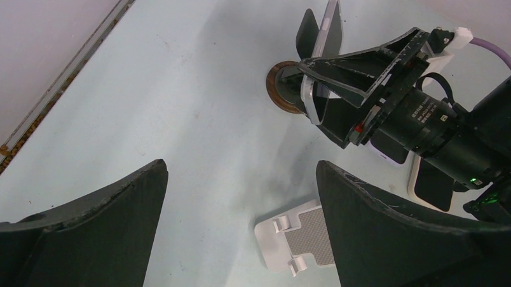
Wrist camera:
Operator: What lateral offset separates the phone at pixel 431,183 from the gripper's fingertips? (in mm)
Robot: Right: 309 mm
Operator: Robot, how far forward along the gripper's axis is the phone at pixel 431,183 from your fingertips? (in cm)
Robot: Around 13.6 cm
